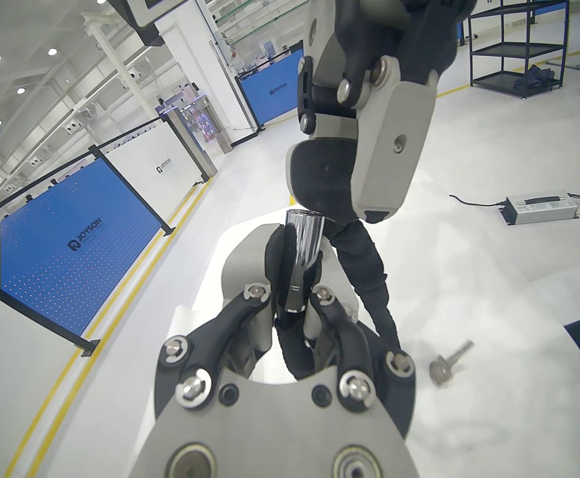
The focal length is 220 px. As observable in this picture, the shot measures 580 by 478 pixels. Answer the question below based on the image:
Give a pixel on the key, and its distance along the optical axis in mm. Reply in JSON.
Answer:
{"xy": [447, 368], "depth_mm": 240}

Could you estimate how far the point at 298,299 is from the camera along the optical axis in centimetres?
10.6

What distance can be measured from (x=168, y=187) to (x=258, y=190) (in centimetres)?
139.7

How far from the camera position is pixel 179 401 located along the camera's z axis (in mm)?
56

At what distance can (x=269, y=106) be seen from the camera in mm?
4653

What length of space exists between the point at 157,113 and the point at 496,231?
5.934 m

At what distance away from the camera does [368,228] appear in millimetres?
456

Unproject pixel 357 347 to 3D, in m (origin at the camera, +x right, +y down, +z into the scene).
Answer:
(0.026, 0.035, 0.071)

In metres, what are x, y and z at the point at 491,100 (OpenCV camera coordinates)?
(1.970, -1.318, 1.804)

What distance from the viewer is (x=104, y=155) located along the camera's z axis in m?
2.173

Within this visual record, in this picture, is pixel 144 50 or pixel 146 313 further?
pixel 144 50

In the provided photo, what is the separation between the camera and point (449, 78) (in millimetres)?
2612

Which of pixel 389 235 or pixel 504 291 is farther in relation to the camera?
pixel 389 235

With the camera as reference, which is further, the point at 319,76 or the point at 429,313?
the point at 429,313

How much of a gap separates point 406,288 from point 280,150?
10.802 feet

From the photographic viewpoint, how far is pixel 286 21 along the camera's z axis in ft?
13.693

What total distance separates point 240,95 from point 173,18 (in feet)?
5.386

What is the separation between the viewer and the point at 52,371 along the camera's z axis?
1.504 meters
